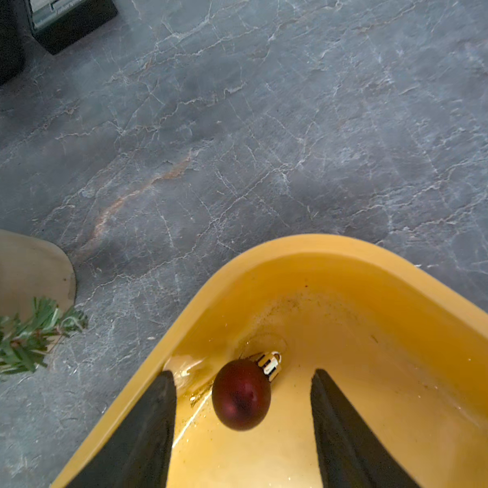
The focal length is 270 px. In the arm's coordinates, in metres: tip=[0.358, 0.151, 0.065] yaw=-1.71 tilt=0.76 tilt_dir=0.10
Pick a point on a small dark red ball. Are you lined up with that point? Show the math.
Small dark red ball: at (241, 397)
Where the gripper would land if lowered straight down: (262, 374)
Offset right in the picture ~ -0.009 m
Offset up in the picture ~ -0.008 m
Picture right, in the arm's axes = (cos(yaw), sin(yaw)) = (cos(-1.71), sin(-1.71)) = (-0.139, -0.990)
Picture up, in the arm's axes = (-sin(yaw), cos(yaw)) = (0.990, -0.139)
Move = offset right * picture right + offset up * picture up = -0.009 * (-0.139, -0.990) + (-0.008) * (0.990, -0.139) = (-0.007, 0.010) m
Goal = tip + move = (0.358, 0.151) + (-0.007, 0.010) = (0.351, 0.161) m
Distance to move = sqrt((-0.007)**2 + 0.010**2) = 0.012 m
Lined up (within 0.02 m)? 0.012 < 0.02, so yes
